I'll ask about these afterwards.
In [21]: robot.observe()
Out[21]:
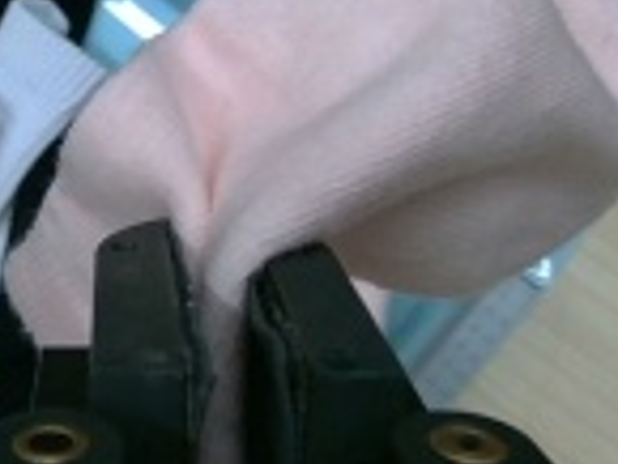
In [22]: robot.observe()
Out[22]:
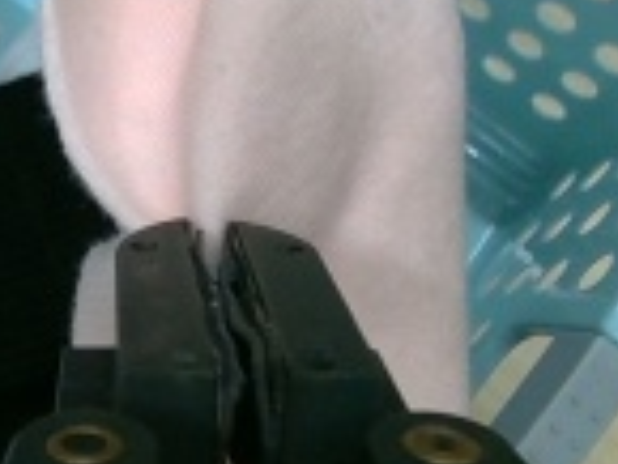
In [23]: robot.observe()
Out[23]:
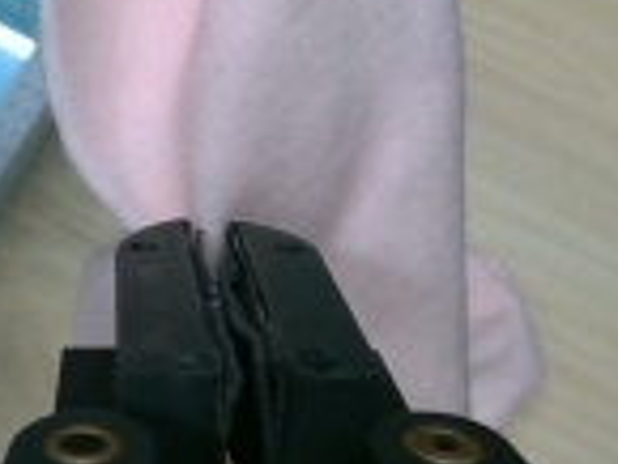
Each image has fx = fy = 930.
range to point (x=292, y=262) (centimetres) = 10
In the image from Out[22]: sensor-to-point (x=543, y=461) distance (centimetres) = 16
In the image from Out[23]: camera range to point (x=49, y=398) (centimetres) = 28
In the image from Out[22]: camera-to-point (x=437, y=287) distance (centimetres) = 14
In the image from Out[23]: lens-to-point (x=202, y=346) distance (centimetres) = 8
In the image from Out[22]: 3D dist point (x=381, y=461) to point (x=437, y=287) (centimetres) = 7
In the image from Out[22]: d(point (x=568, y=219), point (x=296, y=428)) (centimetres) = 16
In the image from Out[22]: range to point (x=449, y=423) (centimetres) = 8
